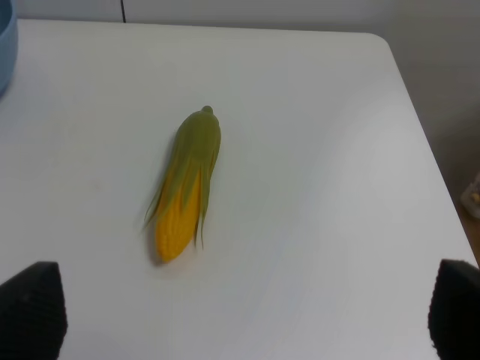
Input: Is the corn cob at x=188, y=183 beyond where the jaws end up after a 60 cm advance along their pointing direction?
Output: no
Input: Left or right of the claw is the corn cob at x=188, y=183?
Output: The side of the gripper that the corn cob at x=188, y=183 is on is the left.
